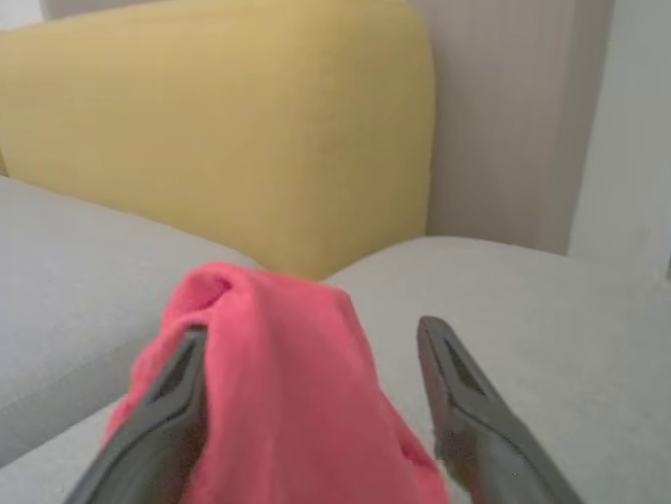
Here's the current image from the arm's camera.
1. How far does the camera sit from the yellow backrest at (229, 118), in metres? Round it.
0.70
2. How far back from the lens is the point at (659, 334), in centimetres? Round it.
42
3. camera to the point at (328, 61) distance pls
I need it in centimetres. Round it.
62
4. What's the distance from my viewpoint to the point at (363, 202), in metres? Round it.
0.70
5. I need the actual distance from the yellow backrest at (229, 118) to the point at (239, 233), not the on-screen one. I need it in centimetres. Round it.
17
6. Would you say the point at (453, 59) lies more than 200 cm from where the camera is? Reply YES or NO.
NO
